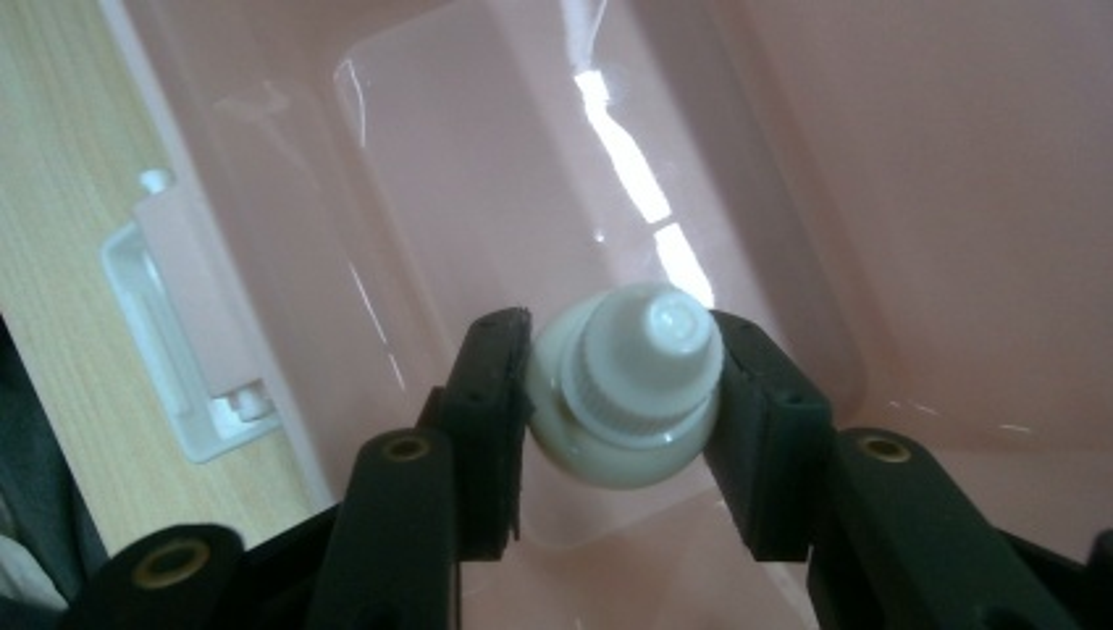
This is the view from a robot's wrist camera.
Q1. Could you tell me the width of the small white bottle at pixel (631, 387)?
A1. Approx. 2.8 cm

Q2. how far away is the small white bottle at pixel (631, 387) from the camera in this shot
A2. Approx. 7.5 cm

